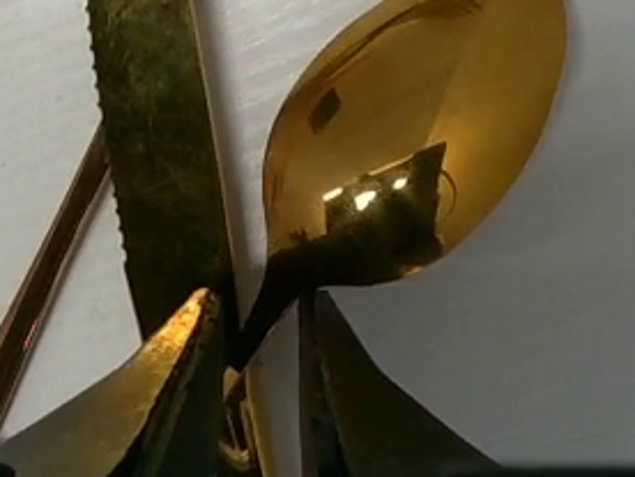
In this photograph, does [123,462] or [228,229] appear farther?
[228,229]

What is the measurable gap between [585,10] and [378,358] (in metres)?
0.066

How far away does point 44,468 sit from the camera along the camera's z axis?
0.252 ft

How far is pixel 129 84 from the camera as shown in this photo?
0.140 m

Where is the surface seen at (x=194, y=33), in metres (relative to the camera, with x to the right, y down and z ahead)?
(-0.019, -0.031, 0.135)

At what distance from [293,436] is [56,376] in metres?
0.045

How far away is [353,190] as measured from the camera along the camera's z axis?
13.4 centimetres

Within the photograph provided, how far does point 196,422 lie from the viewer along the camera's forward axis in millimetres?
107

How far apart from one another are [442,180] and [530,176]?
16 millimetres

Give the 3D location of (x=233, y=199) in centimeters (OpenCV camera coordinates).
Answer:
(-1.4, -0.7, 14.9)

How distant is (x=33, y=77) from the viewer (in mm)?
146

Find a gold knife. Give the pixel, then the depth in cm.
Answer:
(141, 17), 13.6 cm

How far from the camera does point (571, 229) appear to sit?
142 mm

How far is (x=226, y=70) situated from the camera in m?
0.141

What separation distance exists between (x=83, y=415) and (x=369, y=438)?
0.096 feet

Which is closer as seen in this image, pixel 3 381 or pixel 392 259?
pixel 392 259

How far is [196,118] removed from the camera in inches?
5.51

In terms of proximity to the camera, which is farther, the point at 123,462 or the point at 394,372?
the point at 394,372
